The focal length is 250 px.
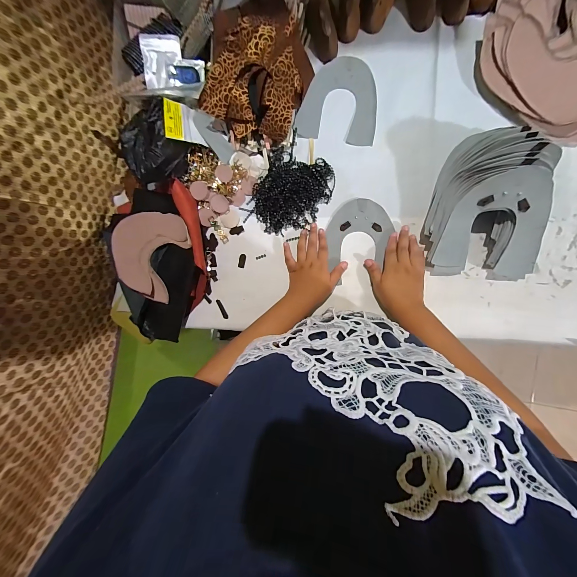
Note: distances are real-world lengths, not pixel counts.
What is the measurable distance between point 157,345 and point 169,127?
645 mm

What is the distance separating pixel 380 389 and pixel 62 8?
72.7 centimetres

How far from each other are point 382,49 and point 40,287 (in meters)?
0.749

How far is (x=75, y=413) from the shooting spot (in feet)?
1.854

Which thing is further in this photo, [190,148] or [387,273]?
[190,148]

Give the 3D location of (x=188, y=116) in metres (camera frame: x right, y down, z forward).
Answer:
(-0.187, -0.321, 0.472)

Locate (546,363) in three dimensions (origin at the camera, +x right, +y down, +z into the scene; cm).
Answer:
(112.3, 32.7, 109.7)

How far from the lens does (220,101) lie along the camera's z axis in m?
0.444

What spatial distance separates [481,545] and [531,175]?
429 mm

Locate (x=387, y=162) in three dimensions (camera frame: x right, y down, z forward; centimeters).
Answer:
(18.5, -23.8, 47.4)

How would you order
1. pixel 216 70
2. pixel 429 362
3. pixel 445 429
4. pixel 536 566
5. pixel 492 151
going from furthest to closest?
pixel 216 70 > pixel 492 151 > pixel 429 362 > pixel 445 429 > pixel 536 566

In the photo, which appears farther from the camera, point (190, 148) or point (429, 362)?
point (190, 148)

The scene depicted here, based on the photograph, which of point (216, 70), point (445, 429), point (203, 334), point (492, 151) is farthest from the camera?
point (203, 334)

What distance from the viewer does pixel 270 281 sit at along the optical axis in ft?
1.625

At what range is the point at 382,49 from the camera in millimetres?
474

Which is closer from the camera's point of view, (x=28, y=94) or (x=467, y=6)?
(x=28, y=94)

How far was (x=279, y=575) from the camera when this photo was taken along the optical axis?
116 millimetres

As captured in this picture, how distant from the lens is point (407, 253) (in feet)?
1.451

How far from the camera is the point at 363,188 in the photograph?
47.8cm

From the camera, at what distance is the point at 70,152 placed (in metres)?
0.454

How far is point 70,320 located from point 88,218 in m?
0.204

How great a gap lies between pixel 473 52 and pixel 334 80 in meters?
0.243

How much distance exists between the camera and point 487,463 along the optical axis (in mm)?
145
